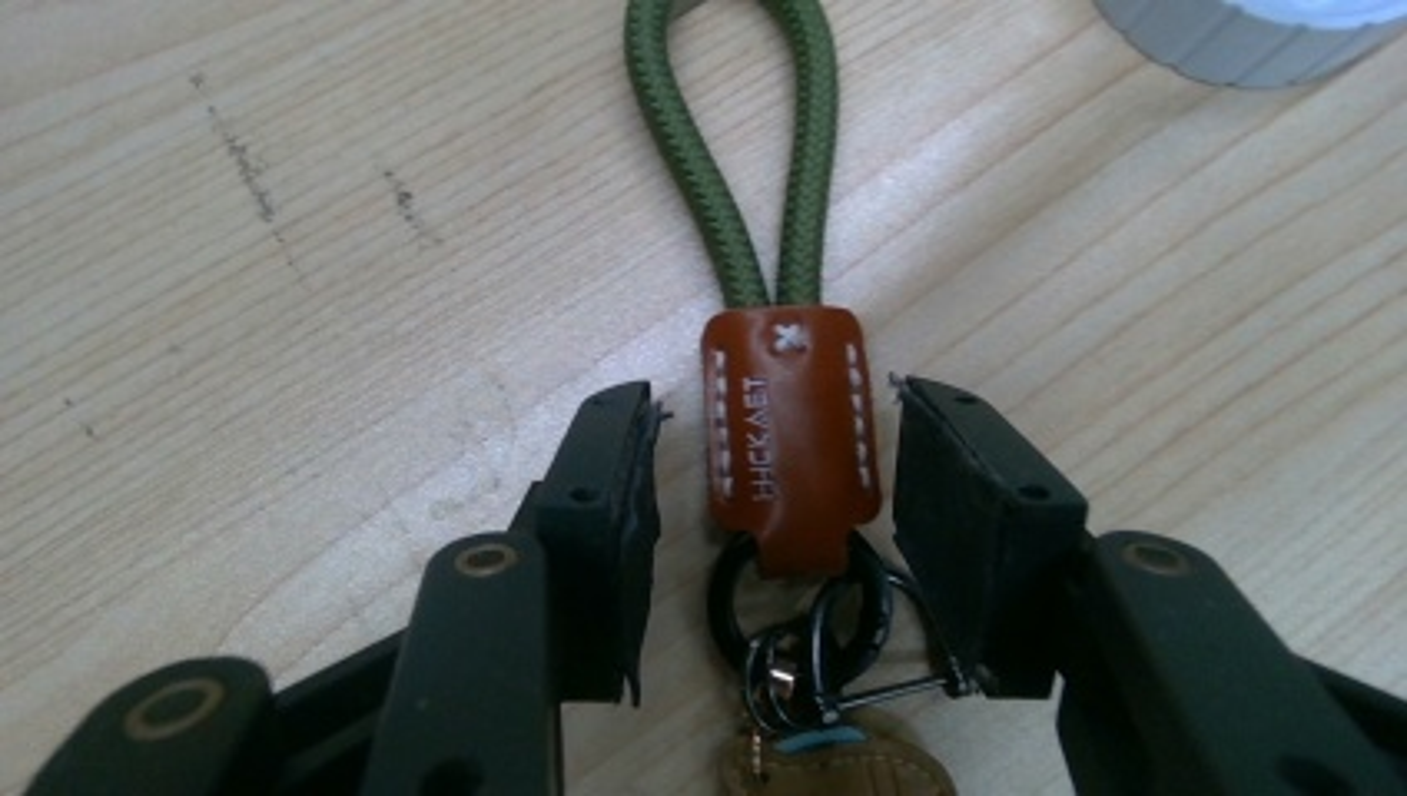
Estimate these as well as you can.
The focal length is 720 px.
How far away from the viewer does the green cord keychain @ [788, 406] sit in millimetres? 103
